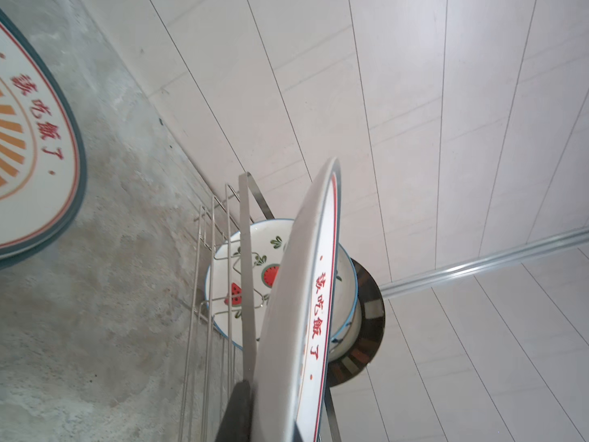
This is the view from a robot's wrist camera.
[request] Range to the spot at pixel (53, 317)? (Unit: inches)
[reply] 6.5 inches
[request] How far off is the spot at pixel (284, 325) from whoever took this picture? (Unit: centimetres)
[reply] 7.6 centimetres
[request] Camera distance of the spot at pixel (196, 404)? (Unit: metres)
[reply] 0.283 metres
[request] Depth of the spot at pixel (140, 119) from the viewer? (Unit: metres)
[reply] 0.368 metres
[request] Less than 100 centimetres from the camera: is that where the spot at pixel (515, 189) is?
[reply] yes
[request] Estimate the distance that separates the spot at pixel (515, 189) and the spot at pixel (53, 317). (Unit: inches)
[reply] 36.2 inches
